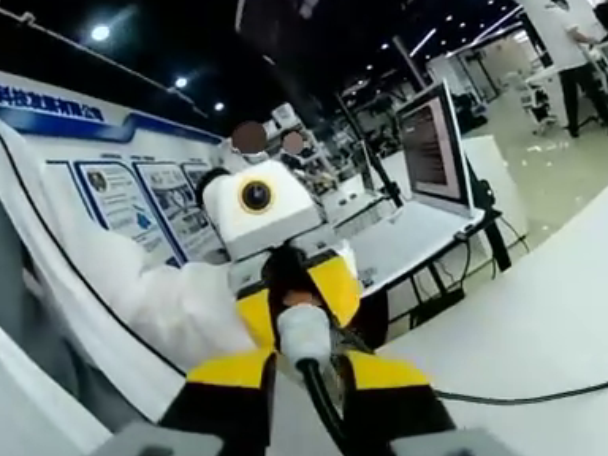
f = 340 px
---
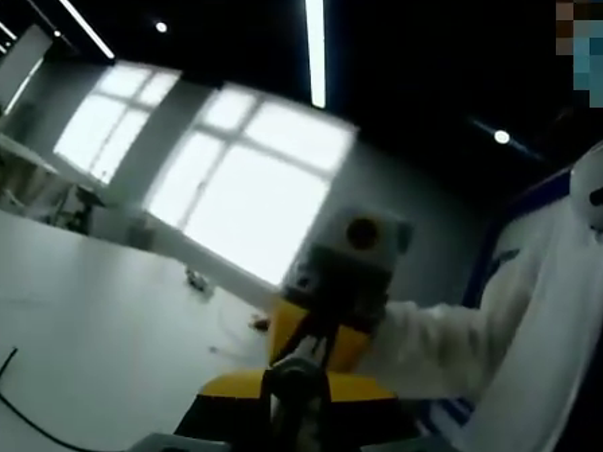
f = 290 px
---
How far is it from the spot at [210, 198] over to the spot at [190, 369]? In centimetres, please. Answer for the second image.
About 222.3cm.
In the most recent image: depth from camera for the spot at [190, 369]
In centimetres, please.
About 63.2cm.
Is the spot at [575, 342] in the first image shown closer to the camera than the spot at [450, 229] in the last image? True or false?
True.
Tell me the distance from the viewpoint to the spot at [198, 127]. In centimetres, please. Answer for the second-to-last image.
About 405.8cm.
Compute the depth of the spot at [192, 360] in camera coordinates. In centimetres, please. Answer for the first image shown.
About 32.4cm.
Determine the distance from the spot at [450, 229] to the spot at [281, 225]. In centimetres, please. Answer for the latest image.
About 158.7cm.
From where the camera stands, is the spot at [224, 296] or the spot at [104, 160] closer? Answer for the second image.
The spot at [224, 296].
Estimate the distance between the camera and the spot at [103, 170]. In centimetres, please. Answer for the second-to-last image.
About 200.4cm.
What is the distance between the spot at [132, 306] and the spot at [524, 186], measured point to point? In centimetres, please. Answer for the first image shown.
About 338.0cm.
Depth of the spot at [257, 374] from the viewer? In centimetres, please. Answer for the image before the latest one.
About 9.0cm.
